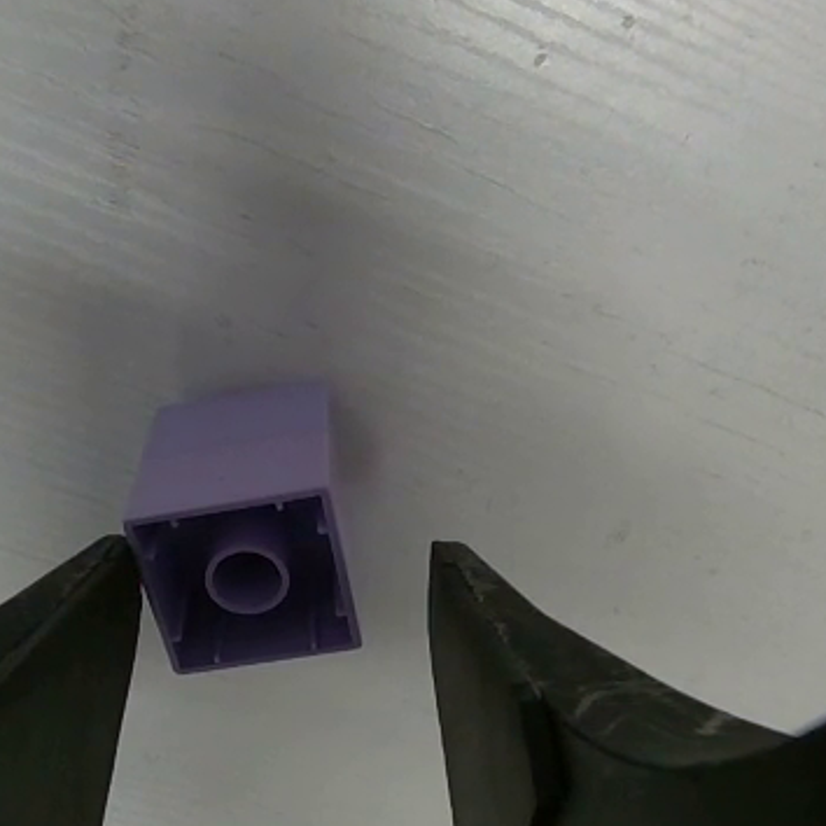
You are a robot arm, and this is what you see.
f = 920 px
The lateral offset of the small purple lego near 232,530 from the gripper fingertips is 0.7 centimeters to the left.
